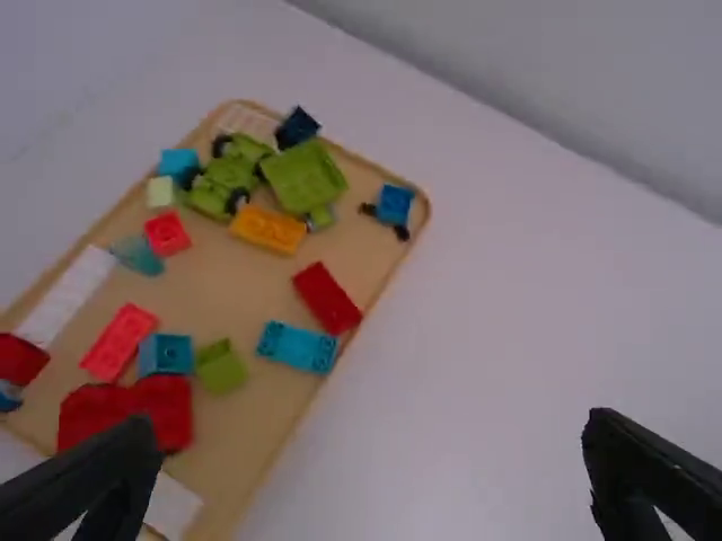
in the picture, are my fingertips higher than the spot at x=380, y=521 Yes.
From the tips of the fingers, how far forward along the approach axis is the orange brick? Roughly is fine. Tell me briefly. Roughly 32 centimetres.
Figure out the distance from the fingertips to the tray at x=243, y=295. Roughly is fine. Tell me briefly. I estimate 33 centimetres.
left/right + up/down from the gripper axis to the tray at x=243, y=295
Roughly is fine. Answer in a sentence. Move the gripper 12 centimetres to the left and 12 centimetres down.
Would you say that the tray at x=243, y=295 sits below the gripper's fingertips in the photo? No.
